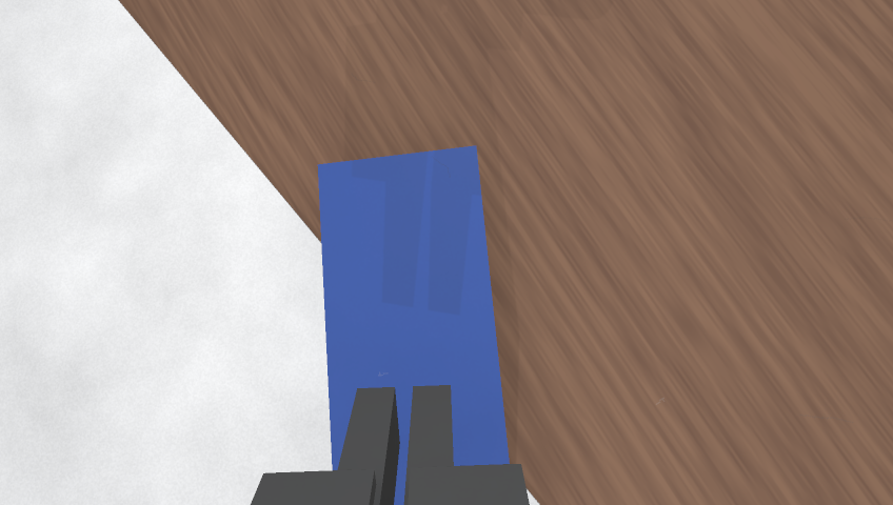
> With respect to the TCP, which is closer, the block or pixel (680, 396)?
the block
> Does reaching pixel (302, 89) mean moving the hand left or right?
left
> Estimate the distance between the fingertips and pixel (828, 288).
12.7 centimeters
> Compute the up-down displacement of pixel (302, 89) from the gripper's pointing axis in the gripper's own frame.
6.2 centimeters up
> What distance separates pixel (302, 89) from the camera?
16.7 centimeters
